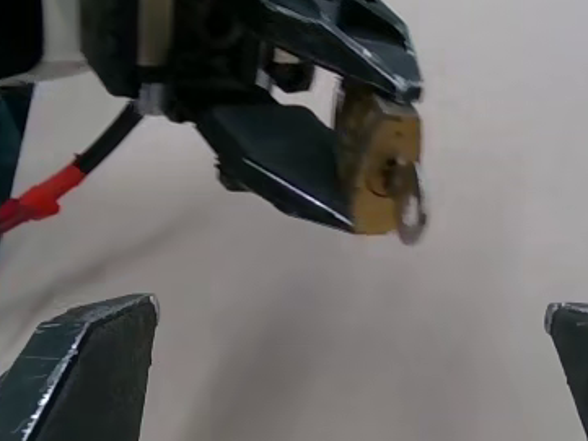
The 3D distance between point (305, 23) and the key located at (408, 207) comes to 3.8 cm.
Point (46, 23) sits 14.9 cm from the camera.
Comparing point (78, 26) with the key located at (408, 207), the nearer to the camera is the key located at (408, 207).
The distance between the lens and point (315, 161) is 13.9 cm.
